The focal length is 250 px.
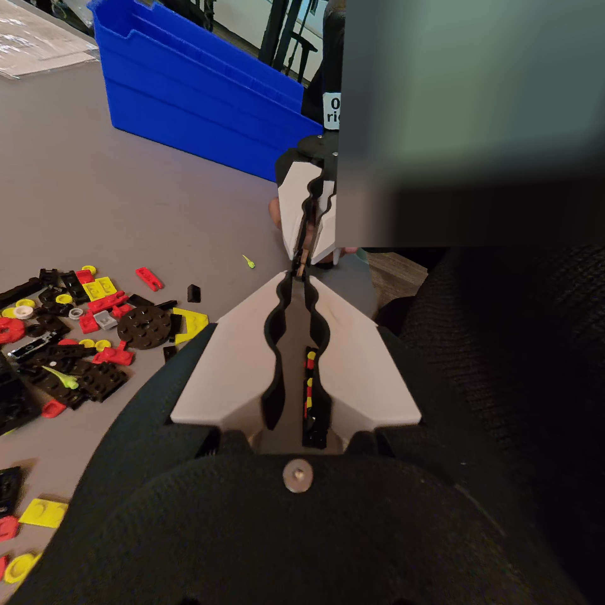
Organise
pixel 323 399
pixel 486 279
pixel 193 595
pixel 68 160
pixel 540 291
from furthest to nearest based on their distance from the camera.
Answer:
pixel 68 160
pixel 486 279
pixel 540 291
pixel 323 399
pixel 193 595

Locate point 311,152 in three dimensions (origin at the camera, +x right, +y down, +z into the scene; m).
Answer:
(0.007, -0.122, 0.206)

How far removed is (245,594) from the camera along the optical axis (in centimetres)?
3.7

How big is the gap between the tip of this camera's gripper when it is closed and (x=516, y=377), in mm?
147

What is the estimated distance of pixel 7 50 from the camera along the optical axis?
1.013 feet

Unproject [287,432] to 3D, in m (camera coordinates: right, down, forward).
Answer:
(-0.011, 0.091, 0.178)

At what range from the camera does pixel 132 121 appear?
1.006ft

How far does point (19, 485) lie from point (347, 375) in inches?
6.10

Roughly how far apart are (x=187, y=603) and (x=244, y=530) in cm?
1.1

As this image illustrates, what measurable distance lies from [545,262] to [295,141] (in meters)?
0.330

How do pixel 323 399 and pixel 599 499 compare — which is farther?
pixel 599 499

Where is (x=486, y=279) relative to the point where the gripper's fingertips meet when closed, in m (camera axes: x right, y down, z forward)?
(0.142, -0.004, 0.043)

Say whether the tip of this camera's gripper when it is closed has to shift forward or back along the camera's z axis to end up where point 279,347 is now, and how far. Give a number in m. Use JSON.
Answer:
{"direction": "forward", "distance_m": 0.067}

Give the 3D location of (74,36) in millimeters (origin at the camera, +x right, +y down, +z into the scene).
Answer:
(-371, -432, 413)

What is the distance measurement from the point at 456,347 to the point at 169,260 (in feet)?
0.816

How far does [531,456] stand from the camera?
0.140 meters

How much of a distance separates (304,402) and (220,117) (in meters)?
0.349

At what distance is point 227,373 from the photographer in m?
0.076

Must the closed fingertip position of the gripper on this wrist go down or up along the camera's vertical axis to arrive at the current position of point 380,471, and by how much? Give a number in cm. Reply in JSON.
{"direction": "down", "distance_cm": 4.8}

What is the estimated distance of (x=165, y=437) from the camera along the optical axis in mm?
60

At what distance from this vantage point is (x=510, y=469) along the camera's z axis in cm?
14.5

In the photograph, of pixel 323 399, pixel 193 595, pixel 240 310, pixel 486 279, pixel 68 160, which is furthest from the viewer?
pixel 68 160

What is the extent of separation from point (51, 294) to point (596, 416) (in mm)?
300

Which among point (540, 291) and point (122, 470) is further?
point (540, 291)

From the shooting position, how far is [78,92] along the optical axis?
0.324m

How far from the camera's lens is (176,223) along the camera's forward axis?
25.7 cm

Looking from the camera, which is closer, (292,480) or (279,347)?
(292,480)
